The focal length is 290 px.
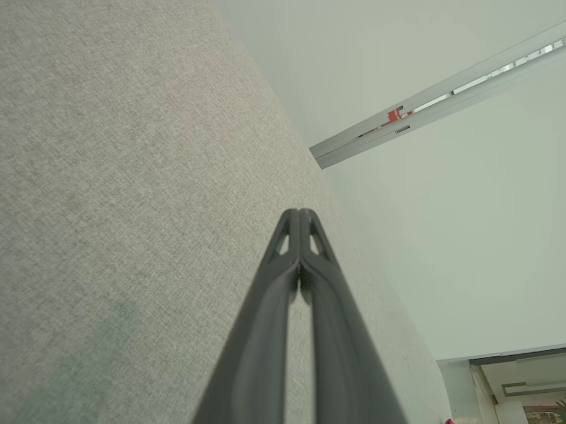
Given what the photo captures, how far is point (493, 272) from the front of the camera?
2.768 feet

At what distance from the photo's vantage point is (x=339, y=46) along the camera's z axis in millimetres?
613

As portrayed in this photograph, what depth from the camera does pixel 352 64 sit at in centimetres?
62.7

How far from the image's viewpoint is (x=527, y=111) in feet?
1.92

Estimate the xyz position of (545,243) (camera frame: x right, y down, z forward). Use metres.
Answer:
(0.717, 0.087, 0.750)

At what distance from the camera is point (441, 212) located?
0.78m

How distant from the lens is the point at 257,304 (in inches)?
2.44

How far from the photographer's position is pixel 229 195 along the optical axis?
23.3 cm

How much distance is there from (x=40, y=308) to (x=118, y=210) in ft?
0.19

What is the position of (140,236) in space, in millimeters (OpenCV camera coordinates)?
(-80, 14, 165)

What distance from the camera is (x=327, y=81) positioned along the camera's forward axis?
26.01 inches

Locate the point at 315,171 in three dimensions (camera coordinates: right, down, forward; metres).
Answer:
(0.047, -0.058, 0.409)

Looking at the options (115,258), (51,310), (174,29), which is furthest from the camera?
(174,29)

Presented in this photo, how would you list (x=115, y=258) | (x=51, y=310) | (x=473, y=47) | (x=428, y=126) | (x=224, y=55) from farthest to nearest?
(x=428, y=126)
(x=473, y=47)
(x=224, y=55)
(x=115, y=258)
(x=51, y=310)

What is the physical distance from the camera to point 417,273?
2.994ft

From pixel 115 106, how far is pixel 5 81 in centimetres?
5.4

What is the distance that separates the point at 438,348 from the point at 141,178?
1.27m

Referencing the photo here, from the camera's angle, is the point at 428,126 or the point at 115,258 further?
the point at 428,126

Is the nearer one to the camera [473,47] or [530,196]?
[473,47]

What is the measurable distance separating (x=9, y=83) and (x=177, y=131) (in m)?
0.10

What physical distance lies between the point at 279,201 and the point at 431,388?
1.678 feet

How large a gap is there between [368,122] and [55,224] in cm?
67.9

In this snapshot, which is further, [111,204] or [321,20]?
[321,20]
